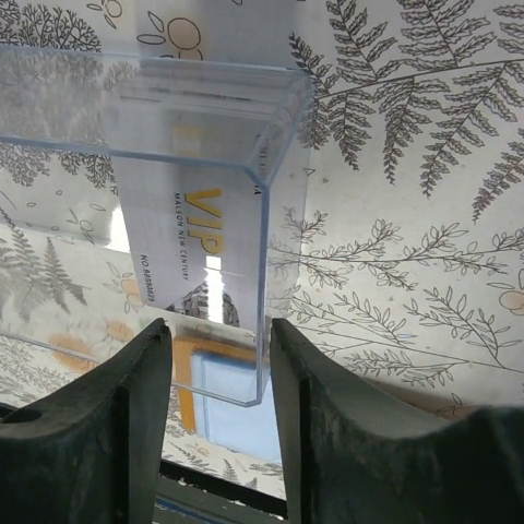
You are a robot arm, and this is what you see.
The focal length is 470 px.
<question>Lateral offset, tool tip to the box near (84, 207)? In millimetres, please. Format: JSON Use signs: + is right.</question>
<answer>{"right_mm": -63}</answer>
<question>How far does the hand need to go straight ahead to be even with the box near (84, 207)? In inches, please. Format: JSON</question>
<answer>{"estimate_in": 3.1}</answer>
